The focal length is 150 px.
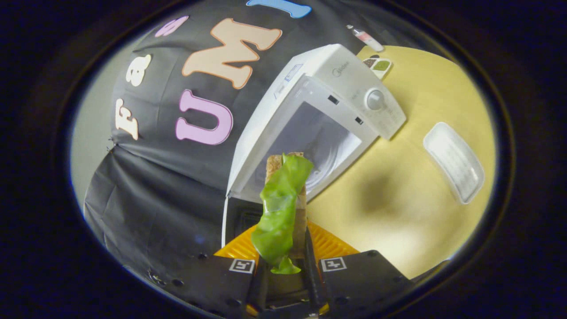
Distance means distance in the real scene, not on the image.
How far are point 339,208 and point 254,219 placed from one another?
0.718 feet

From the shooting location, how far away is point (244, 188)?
0.312 meters

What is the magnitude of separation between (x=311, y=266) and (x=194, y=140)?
2.449ft

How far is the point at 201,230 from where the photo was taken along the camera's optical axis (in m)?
0.690

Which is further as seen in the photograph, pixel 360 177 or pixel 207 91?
pixel 207 91

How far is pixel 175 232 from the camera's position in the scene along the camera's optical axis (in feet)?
2.003

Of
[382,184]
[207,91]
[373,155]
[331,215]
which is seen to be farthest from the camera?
[207,91]

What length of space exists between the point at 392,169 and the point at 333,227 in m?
0.222

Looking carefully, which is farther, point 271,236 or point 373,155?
point 373,155

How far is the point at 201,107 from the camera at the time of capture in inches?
19.54

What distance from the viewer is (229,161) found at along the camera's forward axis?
743 millimetres

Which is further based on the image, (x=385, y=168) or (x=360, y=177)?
(x=360, y=177)

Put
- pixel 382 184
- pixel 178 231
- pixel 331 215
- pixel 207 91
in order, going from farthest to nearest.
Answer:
1. pixel 178 231
2. pixel 207 91
3. pixel 331 215
4. pixel 382 184

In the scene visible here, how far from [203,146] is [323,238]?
725 millimetres

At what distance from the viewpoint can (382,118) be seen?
0.669 ft

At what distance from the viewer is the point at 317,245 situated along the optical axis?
85 mm

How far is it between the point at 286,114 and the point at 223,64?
0.451 m

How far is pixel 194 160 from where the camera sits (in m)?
0.687

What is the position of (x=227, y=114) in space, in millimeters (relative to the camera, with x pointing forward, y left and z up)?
(551, 245, 244)

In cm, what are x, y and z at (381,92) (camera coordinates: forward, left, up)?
(16.6, -16.5, 13.5)

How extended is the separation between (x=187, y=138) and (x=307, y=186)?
625 millimetres

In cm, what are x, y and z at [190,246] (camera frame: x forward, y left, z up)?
(65.9, 66.3, -66.6)

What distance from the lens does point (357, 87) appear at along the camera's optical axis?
6.45 inches
